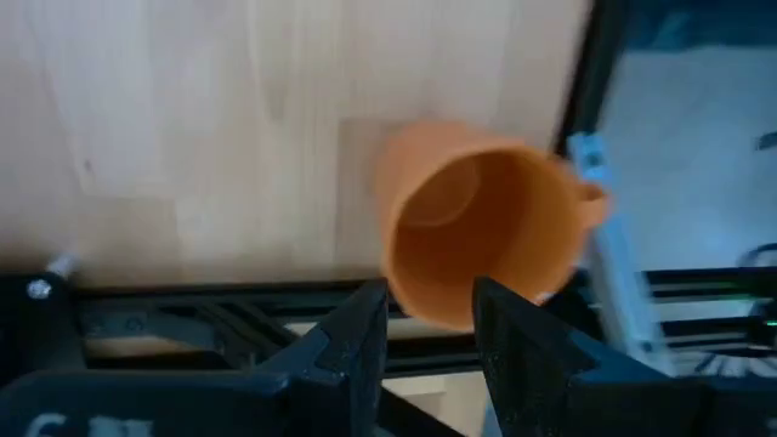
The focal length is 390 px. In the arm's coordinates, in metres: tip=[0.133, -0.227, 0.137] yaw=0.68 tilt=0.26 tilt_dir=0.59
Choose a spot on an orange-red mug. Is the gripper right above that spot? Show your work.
Orange-red mug: pixel (489, 213)
Going straight down, the gripper lands at: (383, 223)
Offset right in the picture: about 0.082 m
Offset up in the picture: about -0.025 m, ignoring height (the point only appears above the landing spot because of the viewpoint)
Picture right, in the arm's axes = (cos(yaw), sin(yaw)) = (cos(0.68), sin(0.68)) = (0.778, 0.629)
Picture up, in the arm's axes = (-sin(yaw), cos(yaw)) = (-0.629, 0.778)
Move = offset right * picture right + offset up * picture up = 0.082 * (0.778, 0.629) + (-0.025) * (-0.629, 0.778) = (0.080, 0.032) m
Target = tip + move = (0.133, -0.227) + (0.080, 0.032) = (0.213, -0.195) m
Length of the move = sqrt(0.080^2 + 0.032^2) = 0.086 m
Lined up (within 0.02 m)? 0.086 >= 0.02, so no
